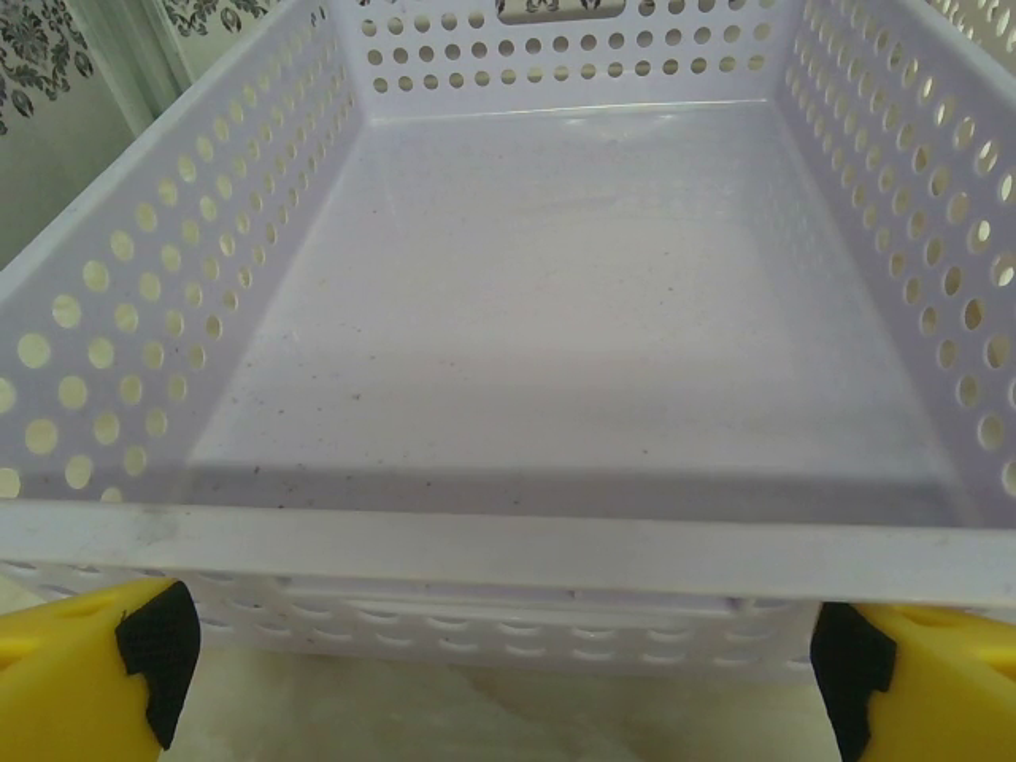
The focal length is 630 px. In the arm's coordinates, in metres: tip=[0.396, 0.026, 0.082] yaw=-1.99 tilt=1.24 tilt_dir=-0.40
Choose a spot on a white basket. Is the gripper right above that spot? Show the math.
White basket: at (488, 361)
Going straight down, the gripper lands at: (502, 614)
Gap right in the image ≈ -0.009 m
Gap up in the image ≈ 0.124 m
Image right, in the arm's axes = (cos(yaw), sin(yaw)) = (cos(-1.99), sin(-1.99)) = (-0.407, -0.913)
Image up, in the arm's axes = (-sin(yaw), cos(yaw)) = (0.913, -0.407)
Move = gap right × image right + gap up × image up = -0.009 × (-0.407, -0.913) + 0.124 × (0.913, -0.407) = (0.117, -0.042) m
New position = tip + move = (0.396, 0.026) + (0.117, -0.042) = (0.513, -0.016) m
Distance to move = √(0.117² + (-0.042)²) = 0.124 m
Lined up (within 0.02 m)? 0.124 ≥ 0.02, so no
